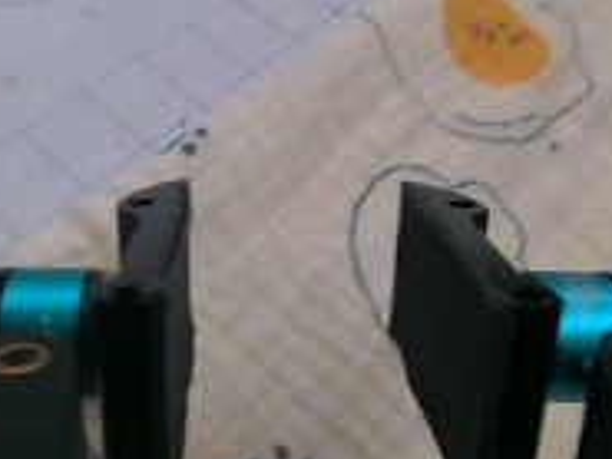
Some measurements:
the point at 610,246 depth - 7.3 inches
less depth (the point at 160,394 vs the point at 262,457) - the point at 160,394
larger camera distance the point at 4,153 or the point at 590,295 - the point at 4,153
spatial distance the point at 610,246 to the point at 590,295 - 4.6 inches
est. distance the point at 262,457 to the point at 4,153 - 3.6 inches
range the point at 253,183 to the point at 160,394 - 3.8 inches
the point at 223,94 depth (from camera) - 7.4 inches
